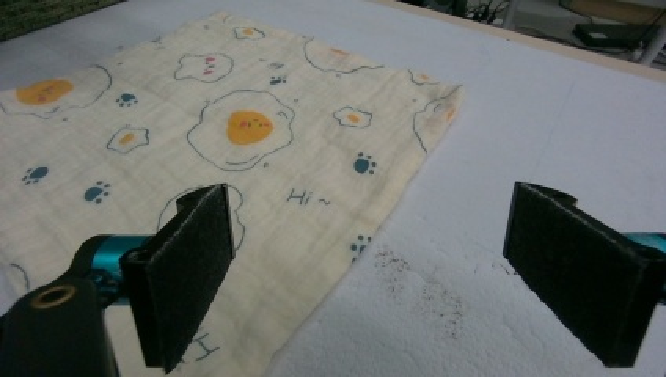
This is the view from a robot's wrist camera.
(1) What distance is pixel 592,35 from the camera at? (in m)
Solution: Approximately 1.708m
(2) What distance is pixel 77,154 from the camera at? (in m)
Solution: Approximately 0.225m
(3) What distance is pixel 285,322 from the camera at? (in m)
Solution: Approximately 0.151m
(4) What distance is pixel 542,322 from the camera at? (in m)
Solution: Approximately 0.152m
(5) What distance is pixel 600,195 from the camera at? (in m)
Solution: Approximately 0.202m
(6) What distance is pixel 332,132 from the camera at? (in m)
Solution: Approximately 0.241m
